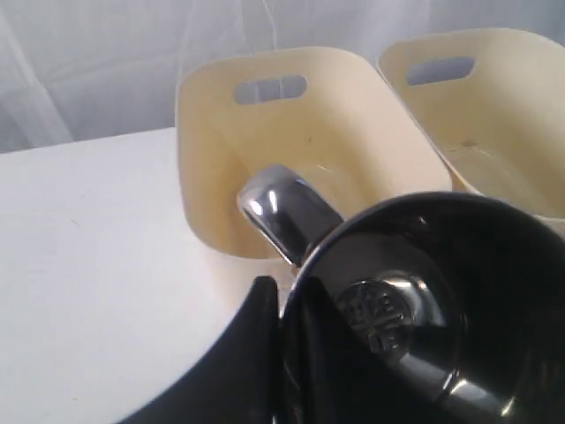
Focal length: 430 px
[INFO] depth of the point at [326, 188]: 48.7 cm.
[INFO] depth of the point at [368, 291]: 14.8 cm.
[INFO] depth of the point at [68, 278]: 42.4 cm.
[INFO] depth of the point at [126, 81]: 61.8 cm.
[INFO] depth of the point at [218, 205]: 43.7 cm.
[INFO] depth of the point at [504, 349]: 13.4 cm.
